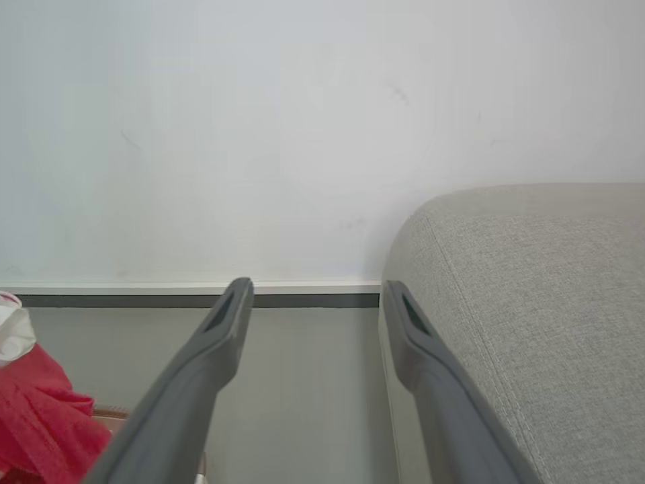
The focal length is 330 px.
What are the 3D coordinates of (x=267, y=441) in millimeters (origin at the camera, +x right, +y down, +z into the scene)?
(-87, 310, 479)

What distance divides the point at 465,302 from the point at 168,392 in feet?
0.826

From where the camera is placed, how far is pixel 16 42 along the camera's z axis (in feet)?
1.520

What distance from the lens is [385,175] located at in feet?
1.816

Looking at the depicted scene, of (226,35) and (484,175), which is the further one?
(484,175)

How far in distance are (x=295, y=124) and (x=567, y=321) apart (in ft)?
1.432

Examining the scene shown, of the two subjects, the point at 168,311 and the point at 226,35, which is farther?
the point at 168,311

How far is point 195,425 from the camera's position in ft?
0.217

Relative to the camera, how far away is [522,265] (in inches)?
10.58

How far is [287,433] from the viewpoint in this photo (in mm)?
488

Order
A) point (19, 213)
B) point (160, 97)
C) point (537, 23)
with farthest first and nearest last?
1. point (19, 213)
2. point (160, 97)
3. point (537, 23)

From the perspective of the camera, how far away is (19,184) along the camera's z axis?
0.585 metres

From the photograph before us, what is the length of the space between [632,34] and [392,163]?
1.181 ft

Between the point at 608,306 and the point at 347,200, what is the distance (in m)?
0.415

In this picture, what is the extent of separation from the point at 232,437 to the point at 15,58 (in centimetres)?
66.2

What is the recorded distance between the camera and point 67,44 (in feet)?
1.526

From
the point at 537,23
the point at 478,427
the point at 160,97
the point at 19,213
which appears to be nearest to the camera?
the point at 478,427

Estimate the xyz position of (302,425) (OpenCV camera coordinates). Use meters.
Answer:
(-0.033, 0.295, 0.499)

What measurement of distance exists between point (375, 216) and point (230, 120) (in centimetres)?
28.8

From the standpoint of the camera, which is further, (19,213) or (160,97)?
(19,213)

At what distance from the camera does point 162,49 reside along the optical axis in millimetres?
468

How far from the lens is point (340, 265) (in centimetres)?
66.0

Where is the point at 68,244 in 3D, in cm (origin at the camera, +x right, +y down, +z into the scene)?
(-52.3, 0.4, 65.4)
